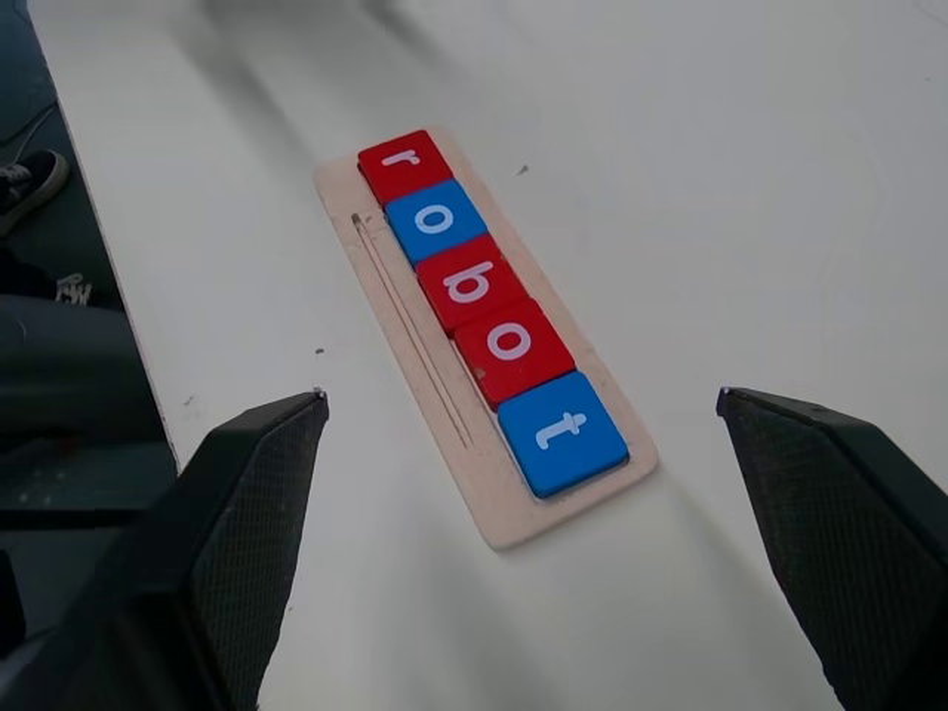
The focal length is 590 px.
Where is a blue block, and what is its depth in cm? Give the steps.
Position in the image: (565, 437)
Edge pixels: (540, 387), (584, 479)
Apparent size = sqrt((584 - 540)**2 + (479 - 387)**2) = 102 px
Actual size ~ 3.2 cm
Distance = focal length * actual size / apparent size = 590 * 3.2 / 102 = 18.5 cm
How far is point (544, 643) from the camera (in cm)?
16.1
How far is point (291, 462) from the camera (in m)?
0.086
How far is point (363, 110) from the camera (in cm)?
26.7
